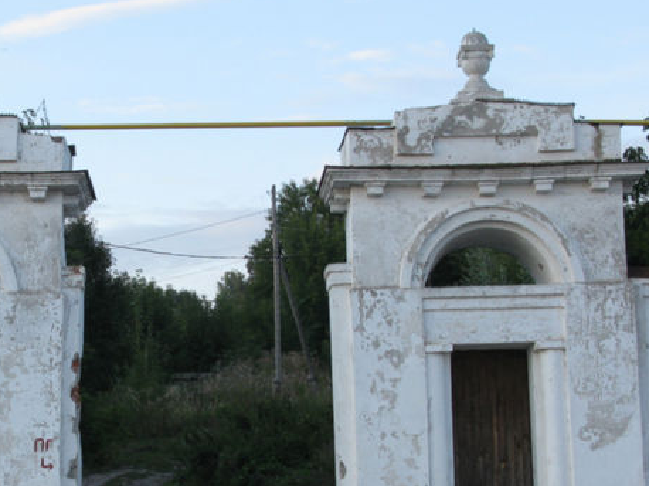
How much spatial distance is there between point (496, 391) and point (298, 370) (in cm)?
2266

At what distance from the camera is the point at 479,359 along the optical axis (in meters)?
12.6

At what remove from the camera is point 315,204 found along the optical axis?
42.8m

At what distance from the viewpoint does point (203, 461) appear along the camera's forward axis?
69.3 feet

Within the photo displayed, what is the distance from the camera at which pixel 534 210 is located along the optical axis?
11815mm

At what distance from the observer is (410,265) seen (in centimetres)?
1154

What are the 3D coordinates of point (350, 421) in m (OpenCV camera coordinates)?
(0.29, 1.94, 11.24)

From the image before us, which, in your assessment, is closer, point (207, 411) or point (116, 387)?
point (207, 411)

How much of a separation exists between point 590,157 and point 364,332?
3.18 metres

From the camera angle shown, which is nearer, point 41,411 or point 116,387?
point 41,411

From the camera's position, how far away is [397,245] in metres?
11.6

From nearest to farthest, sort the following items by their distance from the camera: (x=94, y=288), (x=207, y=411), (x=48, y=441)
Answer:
(x=48, y=441) < (x=207, y=411) < (x=94, y=288)

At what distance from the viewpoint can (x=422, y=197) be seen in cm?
1170

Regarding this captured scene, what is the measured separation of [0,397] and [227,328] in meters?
36.0

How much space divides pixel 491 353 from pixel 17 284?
18.4 ft

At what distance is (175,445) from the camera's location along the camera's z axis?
23382 millimetres

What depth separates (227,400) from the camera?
25.6m

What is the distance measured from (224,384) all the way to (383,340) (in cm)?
2074

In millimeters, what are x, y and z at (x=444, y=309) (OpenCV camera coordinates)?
(1296, 735, 11530)

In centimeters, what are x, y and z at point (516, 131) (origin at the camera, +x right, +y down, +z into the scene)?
(210, -122, 1195)

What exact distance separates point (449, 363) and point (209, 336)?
35306 mm

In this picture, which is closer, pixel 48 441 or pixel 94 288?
pixel 48 441

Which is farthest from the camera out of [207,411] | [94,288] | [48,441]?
[94,288]
